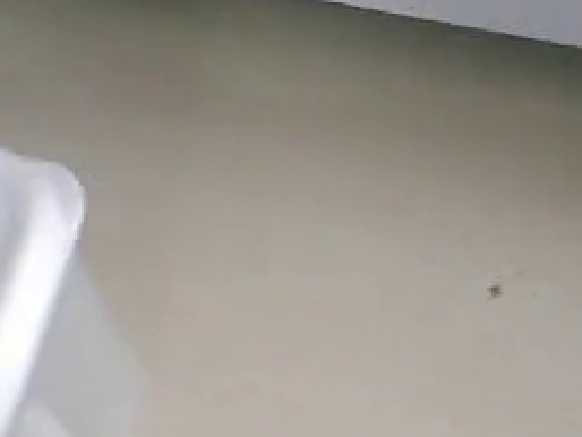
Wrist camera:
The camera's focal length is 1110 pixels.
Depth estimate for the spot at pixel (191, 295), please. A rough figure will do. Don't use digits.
twenty-six centimetres
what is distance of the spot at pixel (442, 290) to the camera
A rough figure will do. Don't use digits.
twenty-four centimetres
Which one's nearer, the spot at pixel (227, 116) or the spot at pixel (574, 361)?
the spot at pixel (574, 361)
